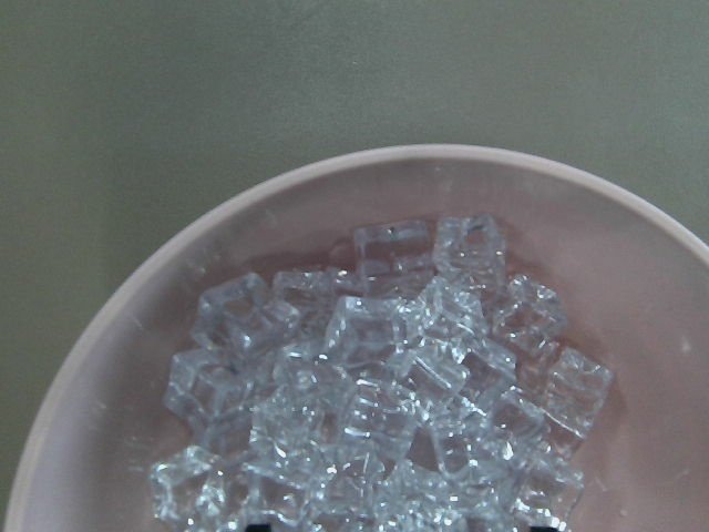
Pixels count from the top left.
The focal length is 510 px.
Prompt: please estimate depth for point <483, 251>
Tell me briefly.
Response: Roughly 16.5 cm from the viewpoint.

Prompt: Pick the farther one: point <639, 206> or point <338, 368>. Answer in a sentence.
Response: Point <338, 368> is deeper.

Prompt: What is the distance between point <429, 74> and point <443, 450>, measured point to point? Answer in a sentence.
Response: That's roughly 15.6 cm.

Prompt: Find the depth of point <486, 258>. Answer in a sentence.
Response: The camera is 16.7 cm from point <486, 258>.

